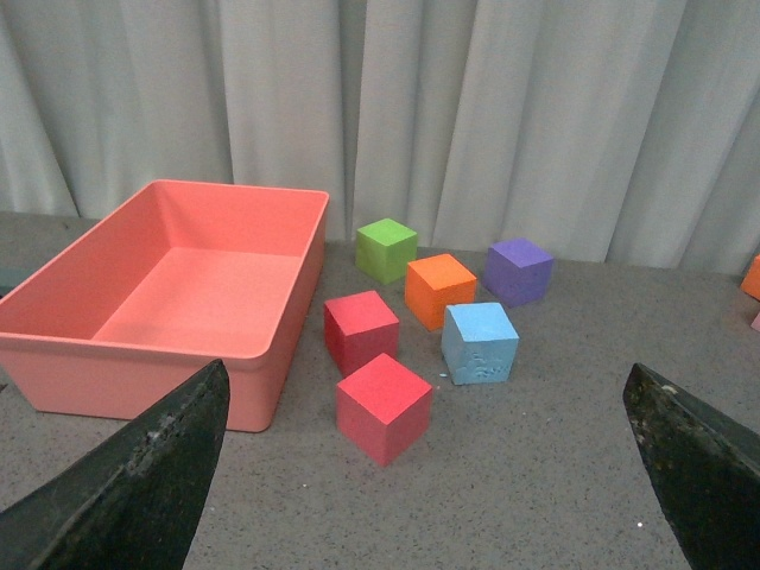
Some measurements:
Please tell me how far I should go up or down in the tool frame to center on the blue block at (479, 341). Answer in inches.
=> 7.9 inches down.
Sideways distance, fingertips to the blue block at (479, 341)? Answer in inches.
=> 3.5 inches to the right.
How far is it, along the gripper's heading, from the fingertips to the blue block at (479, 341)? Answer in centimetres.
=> 29.5 centimetres.
